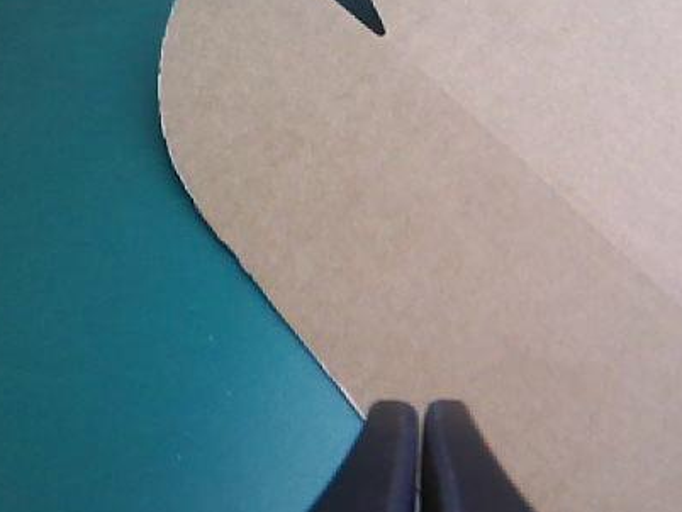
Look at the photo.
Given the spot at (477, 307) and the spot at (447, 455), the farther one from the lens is the spot at (477, 307).
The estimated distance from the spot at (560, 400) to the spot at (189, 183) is 16.3 cm.
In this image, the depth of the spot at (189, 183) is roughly 33.2 cm.
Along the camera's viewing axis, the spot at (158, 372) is 29.5 cm out.
